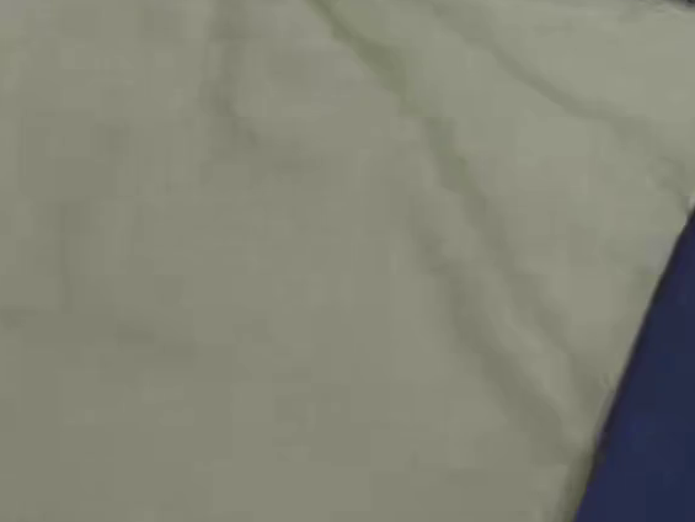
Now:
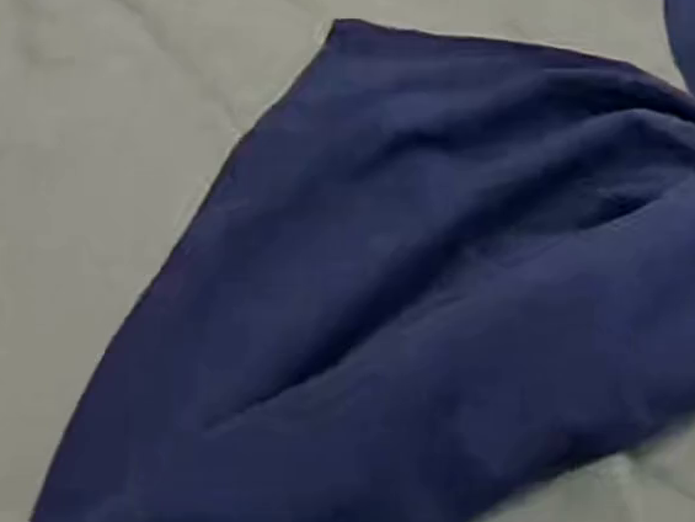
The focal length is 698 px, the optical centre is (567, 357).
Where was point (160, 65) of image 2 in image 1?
[460, 243]
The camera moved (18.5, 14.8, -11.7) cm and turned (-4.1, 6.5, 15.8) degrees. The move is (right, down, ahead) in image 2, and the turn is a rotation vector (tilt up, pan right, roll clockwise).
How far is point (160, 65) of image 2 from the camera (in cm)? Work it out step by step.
Match in image 1: (460, 243)
Lens distortion: too large to triangulate
Depth by eye ~ 39.7 cm
